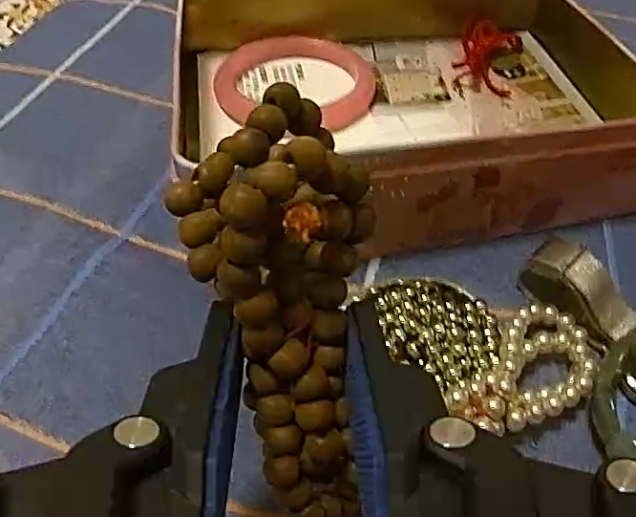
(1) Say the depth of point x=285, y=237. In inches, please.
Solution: The depth is 4.0 in.
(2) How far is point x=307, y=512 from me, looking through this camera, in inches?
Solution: 4.8 in, roughly.
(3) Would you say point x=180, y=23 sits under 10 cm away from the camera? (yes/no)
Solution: No.
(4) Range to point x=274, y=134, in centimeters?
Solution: About 10.6 cm from the camera.
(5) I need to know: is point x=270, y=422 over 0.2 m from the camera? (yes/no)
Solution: No.
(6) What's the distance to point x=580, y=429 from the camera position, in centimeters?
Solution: Approximately 16.4 cm.
